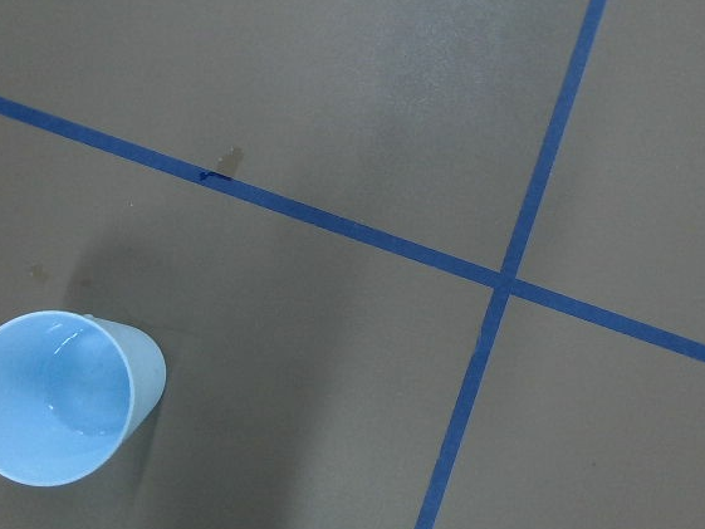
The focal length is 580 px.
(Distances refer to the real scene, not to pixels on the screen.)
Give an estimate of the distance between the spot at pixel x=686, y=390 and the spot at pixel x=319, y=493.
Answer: Approximately 223 mm.
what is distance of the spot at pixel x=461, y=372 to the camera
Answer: Its depth is about 340 mm.
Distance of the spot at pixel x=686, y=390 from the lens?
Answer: 342 mm, roughly.
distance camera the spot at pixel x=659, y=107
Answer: Roughly 349 mm.
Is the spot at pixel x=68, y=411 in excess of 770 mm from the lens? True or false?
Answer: false
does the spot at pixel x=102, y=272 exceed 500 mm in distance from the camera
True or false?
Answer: false
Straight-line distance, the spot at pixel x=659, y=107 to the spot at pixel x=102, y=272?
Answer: Somewhere around 348 mm.
